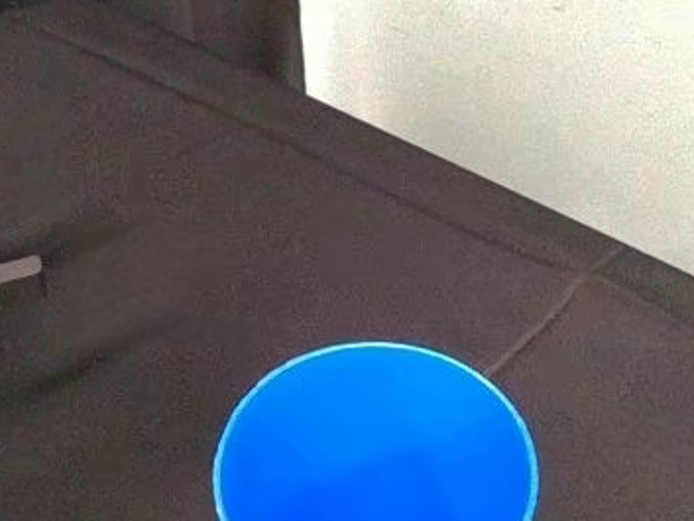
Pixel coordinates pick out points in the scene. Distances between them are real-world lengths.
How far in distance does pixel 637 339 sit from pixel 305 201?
0.695 ft

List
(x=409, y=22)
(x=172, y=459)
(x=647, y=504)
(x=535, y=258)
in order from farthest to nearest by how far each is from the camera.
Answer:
(x=409, y=22) > (x=535, y=258) > (x=172, y=459) > (x=647, y=504)

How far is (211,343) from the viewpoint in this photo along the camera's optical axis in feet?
1.289

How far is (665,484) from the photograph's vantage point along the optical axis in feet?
1.050

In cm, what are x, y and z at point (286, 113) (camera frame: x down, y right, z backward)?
(-10.6, -4.5, -57.1)

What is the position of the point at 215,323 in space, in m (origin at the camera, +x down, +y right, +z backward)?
(0.033, -0.069, -0.405)

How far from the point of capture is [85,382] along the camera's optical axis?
1.229 ft

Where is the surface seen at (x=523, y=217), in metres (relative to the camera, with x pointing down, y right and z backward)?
(-0.025, 0.104, -0.464)

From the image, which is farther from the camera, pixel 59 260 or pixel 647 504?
pixel 59 260

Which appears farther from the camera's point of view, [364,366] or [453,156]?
[453,156]

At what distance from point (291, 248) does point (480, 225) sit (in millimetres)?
112

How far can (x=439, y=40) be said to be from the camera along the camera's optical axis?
32.84 inches

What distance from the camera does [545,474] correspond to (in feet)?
1.071

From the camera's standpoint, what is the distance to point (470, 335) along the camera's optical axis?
0.392 m

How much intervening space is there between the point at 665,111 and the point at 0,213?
0.537 meters

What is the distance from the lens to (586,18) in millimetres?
697

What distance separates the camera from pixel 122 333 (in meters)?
0.401

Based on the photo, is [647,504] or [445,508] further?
[647,504]

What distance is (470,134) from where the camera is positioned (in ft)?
2.830

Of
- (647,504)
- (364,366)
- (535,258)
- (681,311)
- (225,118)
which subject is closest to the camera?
(364,366)

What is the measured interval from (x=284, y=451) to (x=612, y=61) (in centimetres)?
62.1

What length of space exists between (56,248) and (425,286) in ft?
0.722

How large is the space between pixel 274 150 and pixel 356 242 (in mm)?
116
